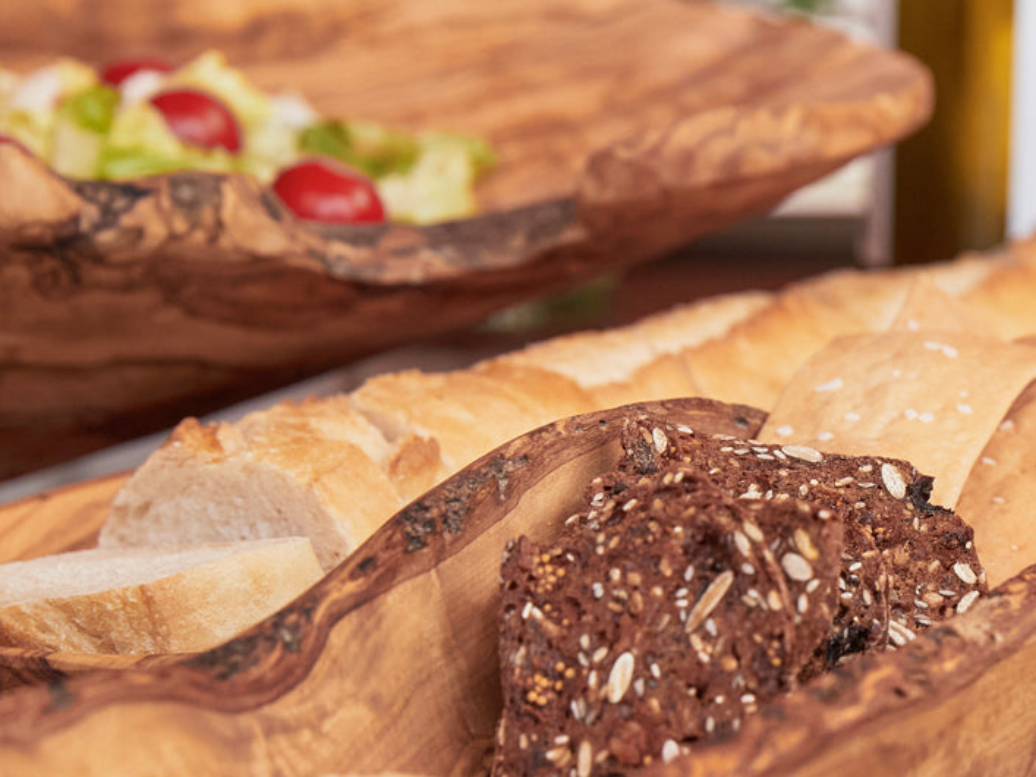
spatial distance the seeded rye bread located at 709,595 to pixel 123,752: 8.7 centimeters
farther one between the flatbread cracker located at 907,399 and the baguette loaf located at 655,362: the baguette loaf
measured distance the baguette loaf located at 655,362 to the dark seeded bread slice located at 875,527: 14.9 centimeters
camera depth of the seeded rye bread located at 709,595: 33.9 centimeters
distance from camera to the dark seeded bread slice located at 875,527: 36.2 centimeters
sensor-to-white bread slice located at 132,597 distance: 38.7 centimeters
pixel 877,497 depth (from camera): 36.6 centimeters
